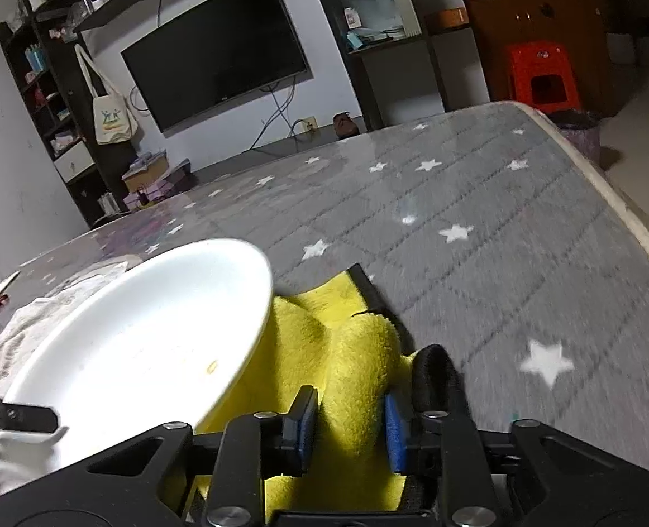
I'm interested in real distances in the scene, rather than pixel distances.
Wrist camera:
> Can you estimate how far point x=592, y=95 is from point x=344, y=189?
Approx. 232 centimetres
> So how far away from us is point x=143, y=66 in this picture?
Approx. 228 centimetres
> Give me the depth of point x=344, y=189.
Approx. 40 centimetres
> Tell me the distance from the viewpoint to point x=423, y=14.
Approx. 177 centimetres
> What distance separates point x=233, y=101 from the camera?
Approx. 241 centimetres
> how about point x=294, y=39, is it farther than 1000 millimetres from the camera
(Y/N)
Y
